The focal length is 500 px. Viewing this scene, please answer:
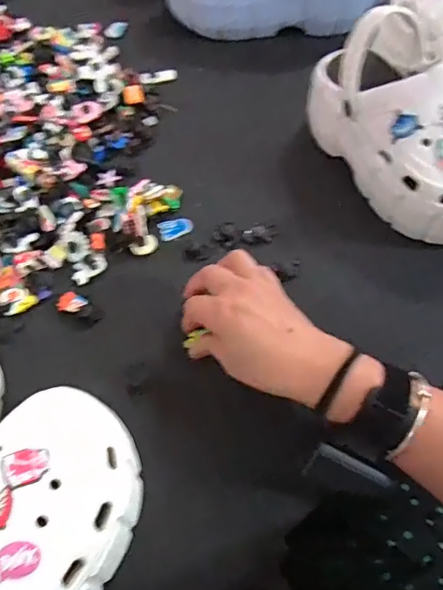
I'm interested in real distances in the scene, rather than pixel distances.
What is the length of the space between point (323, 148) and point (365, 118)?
8.3 centimetres

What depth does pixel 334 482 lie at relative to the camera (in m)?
0.340

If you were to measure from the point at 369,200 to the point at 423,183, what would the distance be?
6.8 centimetres

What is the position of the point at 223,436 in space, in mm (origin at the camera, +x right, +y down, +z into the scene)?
(2, 115, 402)

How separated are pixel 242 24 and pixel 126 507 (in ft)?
1.887

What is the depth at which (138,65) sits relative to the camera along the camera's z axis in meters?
0.740

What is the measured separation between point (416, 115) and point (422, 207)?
0.260 ft

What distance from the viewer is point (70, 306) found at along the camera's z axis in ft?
1.526

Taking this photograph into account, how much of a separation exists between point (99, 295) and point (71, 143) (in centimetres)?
19.0

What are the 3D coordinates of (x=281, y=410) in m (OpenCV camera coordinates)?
(0.048, 0.093, 0.396)

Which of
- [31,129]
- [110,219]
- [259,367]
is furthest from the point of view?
[31,129]

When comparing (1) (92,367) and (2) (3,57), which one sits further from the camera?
(2) (3,57)

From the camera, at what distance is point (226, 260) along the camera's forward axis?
0.422 metres

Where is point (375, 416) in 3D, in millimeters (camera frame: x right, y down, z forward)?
(104, 83, 337)

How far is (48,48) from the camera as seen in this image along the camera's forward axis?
2.200 ft

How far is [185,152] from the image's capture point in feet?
2.507

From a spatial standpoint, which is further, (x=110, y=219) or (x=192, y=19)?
(x=192, y=19)

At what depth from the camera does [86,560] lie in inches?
12.09

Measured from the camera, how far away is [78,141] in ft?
1.874

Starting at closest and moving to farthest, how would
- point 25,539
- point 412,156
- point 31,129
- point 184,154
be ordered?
point 25,539, point 412,156, point 31,129, point 184,154

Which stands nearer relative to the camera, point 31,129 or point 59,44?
point 31,129

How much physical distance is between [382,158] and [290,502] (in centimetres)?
31.6

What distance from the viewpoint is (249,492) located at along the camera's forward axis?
1.282ft
